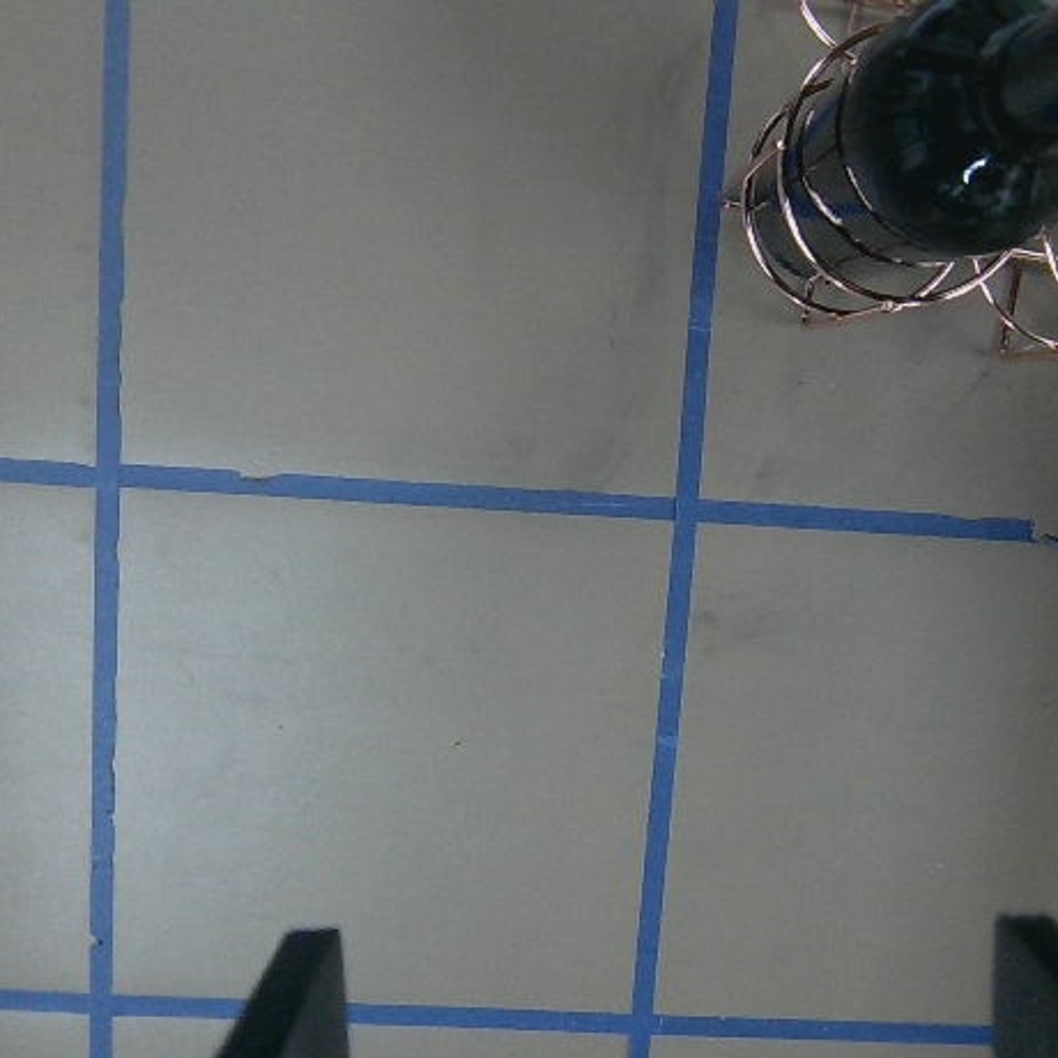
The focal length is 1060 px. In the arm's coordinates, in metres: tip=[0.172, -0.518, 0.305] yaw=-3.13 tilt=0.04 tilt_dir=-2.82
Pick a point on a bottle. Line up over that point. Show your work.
Bottle: at (962, 136)
Going straight down, the gripper lands at: (585, 630)
Offset right in the image ≈ 0.089 m
Offset up in the image ≈ 0.150 m
Image right, in the arm's axes = (cos(yaw), sin(yaw)) = (cos(-3.13), sin(-3.13)) = (-1.000, -0.012)
Image up, in the arm's axes = (-sin(yaw), cos(yaw)) = (0.012, -1.000)
Move = offset right * image right + offset up * image up = 0.089 * (-1.000, -0.012) + 0.150 * (0.012, -1.000) = (-0.087, -0.151) m
New position = tip + move = (0.172, -0.518) + (-0.087, -0.151) = (0.085, -0.669) m
Length of the move = sqrt((-0.087)^2 + (-0.151)^2) = 0.174 m
Lined up to begin with (within 0.02 m)? 0.174 >= 0.02, so no
